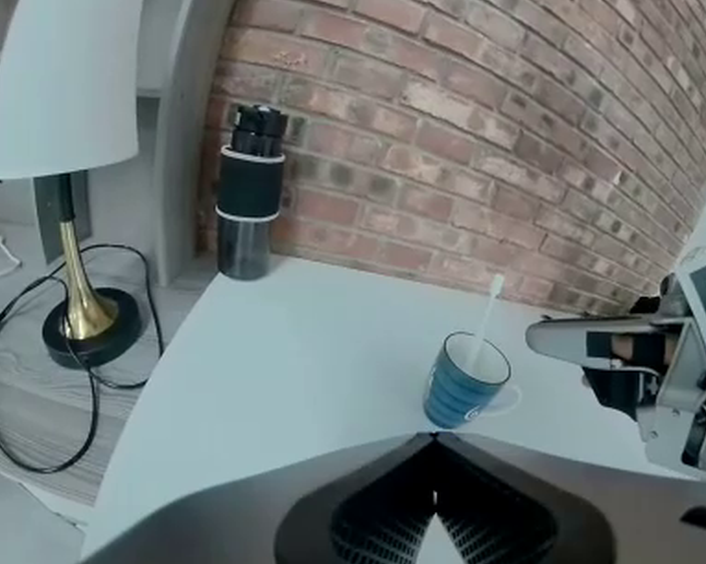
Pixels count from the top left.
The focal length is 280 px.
Input: Where along the depth axis is the blue-striped cup @ <469, 382>, counting from the camera? No need to be exact.
Output: Around 225 mm.
Input: Where along the depth axis is the black flask @ <244, 190>, counting from the camera? No need to be exact.
Output: Around 372 mm.
Input: Where along the depth axis is the surface at <518, 201>, counting from the camera? No need to be exact.
Output: Around 498 mm.
Input: Where along the depth axis is the surface at <426, 83>, counting from the camera? No need to be exact.
Output: Around 402 mm.
Input: Where along the depth axis is the surface at <435, 82>, counting from the camera? No need to be exact.
Output: Around 400 mm.
Input: Where along the depth axis is the surface at <323, 531>, counting from the camera? No need to be exact.
Output: Around 44 mm.
